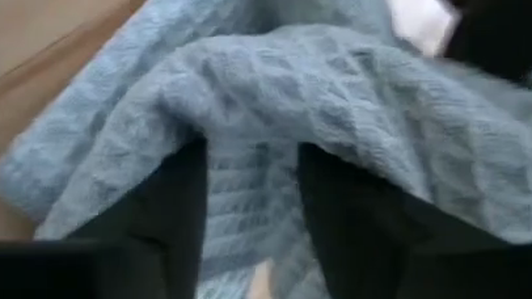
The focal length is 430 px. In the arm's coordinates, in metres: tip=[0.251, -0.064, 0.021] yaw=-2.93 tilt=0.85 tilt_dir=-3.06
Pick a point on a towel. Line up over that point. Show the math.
Towel: at (319, 110)
Spot straight below the gripper: (255, 162)
Gap right in the image ≈ -0.008 m (as if seen from straight overhead; perspective puts the point's pixel right of the landing spot)
Gap up in the image ≈ 0.025 m
Image right, in the arm's axes = (cos(yaw), sin(yaw)) = (cos(-2.93), sin(-2.93)) = (-0.978, -0.210)
Image up, in the arm's axes = (-sin(yaw), cos(yaw)) = (0.210, -0.978)
Move = gap right * image right + gap up * image up = -0.008 * (-0.978, -0.210) + 0.025 * (0.210, -0.978) = (0.013, -0.023) m
New position = tip + move = (0.251, -0.064) + (0.013, -0.023) = (0.264, -0.087) m
Distance to move = sqrt(0.013^2 + (-0.023)^2) = 0.026 m
Lined up before the move (within 0.02 m)? 0.026 >= 0.02, so no
